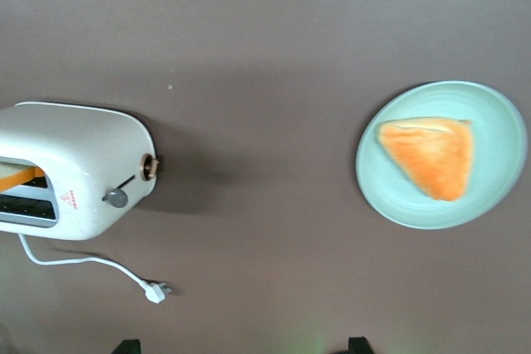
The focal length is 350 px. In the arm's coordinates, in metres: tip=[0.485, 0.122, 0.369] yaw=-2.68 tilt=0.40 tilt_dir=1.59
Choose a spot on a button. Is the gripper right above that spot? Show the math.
Button: at (116, 196)
Going straight down, the gripper lands at: (311, 126)
Gap right in the picture ≈ -0.211 m
Gap up in the picture ≈ -0.048 m
Picture right, in the arm's axes = (cos(yaw), sin(yaw)) = (cos(-2.68), sin(-2.68)) = (-0.895, -0.445)
Picture up, in the arm's axes = (-sin(yaw), cos(yaw)) = (0.445, -0.895)
Move = gap right × picture right + gap up × picture up = -0.211 × (-0.895, -0.445) + (-0.048) × (0.445, -0.895) = (0.167, 0.137) m
Target = tip + move = (0.485, 0.122) + (0.167, 0.137) = (0.652, 0.259) m
Distance to move = √(0.167² + 0.137²) = 0.216 m
Lined up (within 0.02 m)? 0.216 ≥ 0.02, so no
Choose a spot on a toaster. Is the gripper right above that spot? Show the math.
Toaster: at (65, 150)
Going straight down, the gripper lands at: (311, 126)
Gap right in the picture ≈ -0.256 m
Gap up in the picture ≈ 0.008 m (as if seen from straight overhead; perspective puts the point's pixel below the landing spot)
Picture right, in the arm's axes = (cos(yaw), sin(yaw)) = (cos(-2.68), sin(-2.68)) = (-0.895, -0.445)
Picture up, in the arm's axes = (-sin(yaw), cos(yaw)) = (0.445, -0.895)
Move = gap right × picture right + gap up × picture up = -0.256 × (-0.895, -0.445) + 0.008 × (0.445, -0.895) = (0.233, 0.107) m
Target = tip + move = (0.485, 0.122) + (0.233, 0.107) = (0.718, 0.229) m
Distance to move = √(0.233² + 0.107²) = 0.256 m
Lined up (within 0.02 m)? 0.256 ≥ 0.02, so no
